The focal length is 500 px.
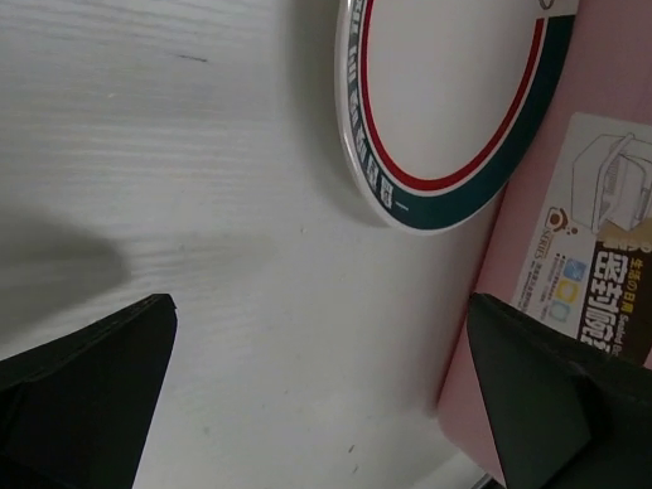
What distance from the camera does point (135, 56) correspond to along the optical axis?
5.03 inches

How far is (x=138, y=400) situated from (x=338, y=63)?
113 millimetres

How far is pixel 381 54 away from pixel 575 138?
0.147 meters

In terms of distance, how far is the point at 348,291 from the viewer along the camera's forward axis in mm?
237

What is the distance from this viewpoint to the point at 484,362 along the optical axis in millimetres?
132

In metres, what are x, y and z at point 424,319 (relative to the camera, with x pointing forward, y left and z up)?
(0.306, -0.061, -0.047)

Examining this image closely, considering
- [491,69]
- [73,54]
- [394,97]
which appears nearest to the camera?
[73,54]

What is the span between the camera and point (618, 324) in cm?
26.0

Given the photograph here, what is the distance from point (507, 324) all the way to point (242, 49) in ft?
0.355

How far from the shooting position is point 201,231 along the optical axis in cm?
16.1

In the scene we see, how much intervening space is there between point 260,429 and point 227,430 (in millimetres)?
21

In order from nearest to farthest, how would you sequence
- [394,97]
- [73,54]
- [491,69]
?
1. [73,54]
2. [394,97]
3. [491,69]

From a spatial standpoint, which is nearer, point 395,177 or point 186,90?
point 186,90

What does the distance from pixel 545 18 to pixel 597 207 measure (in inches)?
4.08

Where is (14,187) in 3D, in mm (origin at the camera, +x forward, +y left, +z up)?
(118, 74, 14)

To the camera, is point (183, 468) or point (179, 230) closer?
point (179, 230)

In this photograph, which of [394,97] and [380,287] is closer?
[394,97]

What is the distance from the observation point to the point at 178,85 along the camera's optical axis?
0.455 ft

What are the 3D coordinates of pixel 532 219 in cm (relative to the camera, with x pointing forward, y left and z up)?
(29.2, -12.4, 1.5)

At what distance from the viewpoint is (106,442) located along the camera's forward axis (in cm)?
10.8

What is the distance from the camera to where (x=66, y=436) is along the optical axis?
93mm

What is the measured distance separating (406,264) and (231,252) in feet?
0.391

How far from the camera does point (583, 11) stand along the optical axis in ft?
0.864
